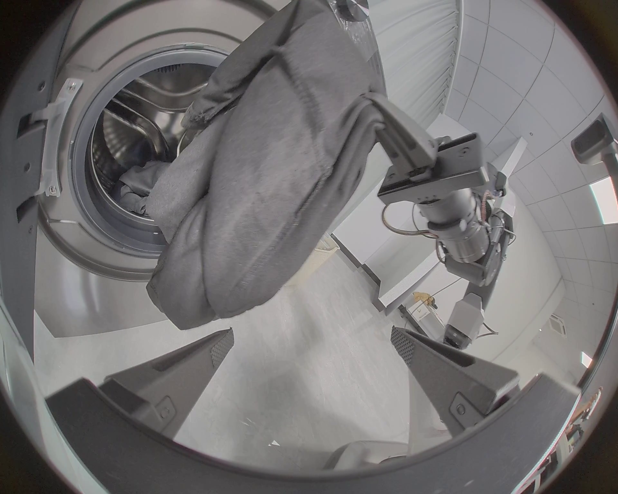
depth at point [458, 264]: 19.2cm
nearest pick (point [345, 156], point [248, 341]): point [345, 156]
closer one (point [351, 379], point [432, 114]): point [351, 379]
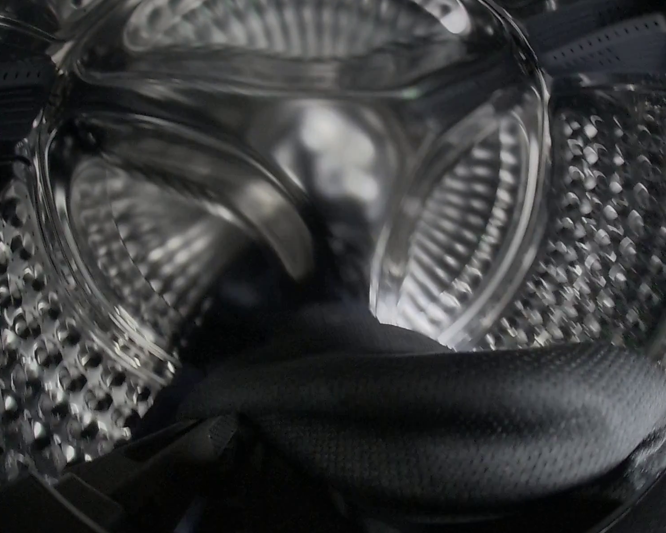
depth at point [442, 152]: 16.2cm
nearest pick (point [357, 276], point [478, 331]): point [357, 276]
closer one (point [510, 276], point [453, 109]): point [453, 109]
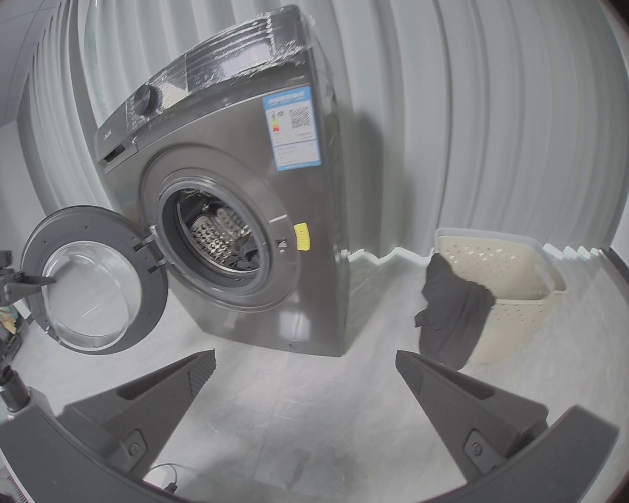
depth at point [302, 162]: 27.7cm
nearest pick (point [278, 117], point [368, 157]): point [278, 117]
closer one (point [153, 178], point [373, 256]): point [153, 178]
